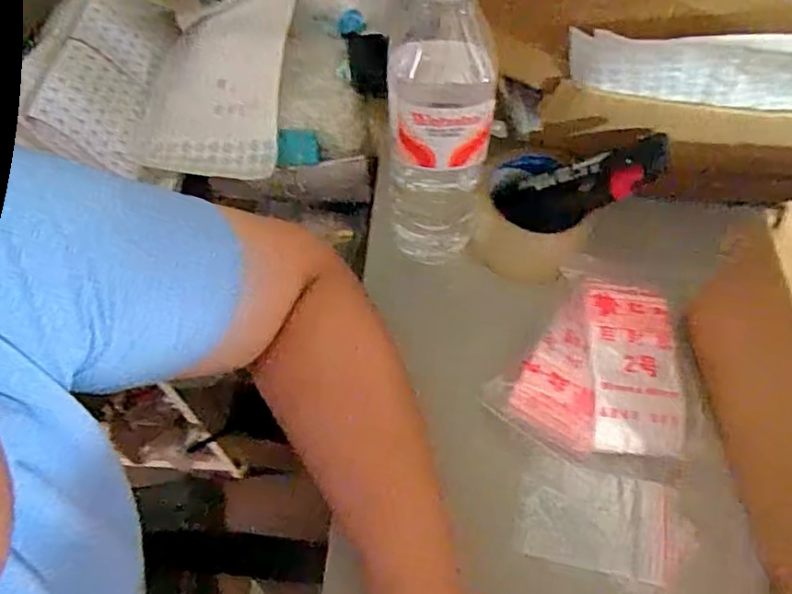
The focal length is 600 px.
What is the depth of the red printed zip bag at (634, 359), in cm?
41.0
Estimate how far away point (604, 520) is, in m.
0.365
